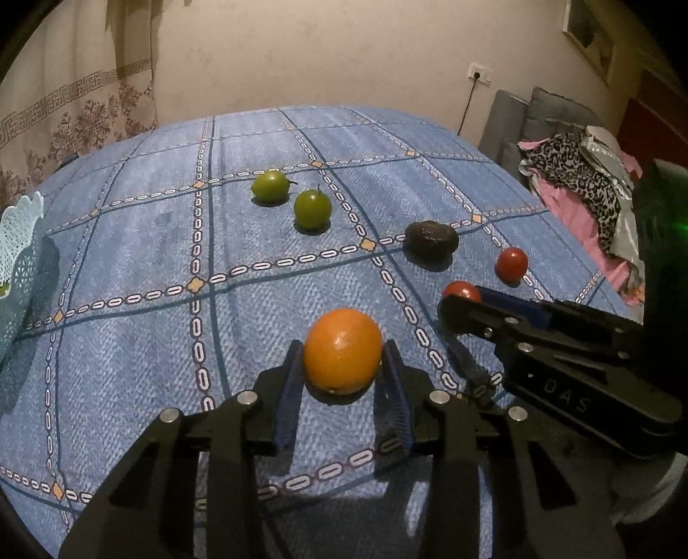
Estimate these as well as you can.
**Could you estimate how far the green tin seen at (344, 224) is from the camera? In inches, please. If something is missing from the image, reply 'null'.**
null

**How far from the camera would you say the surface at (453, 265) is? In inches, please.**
7.6 inches

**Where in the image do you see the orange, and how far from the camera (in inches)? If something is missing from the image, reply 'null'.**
(343, 349), 4.3 inches

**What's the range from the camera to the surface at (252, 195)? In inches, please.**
8.6 inches

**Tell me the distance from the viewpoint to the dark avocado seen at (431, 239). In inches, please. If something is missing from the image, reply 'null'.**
6.9 inches

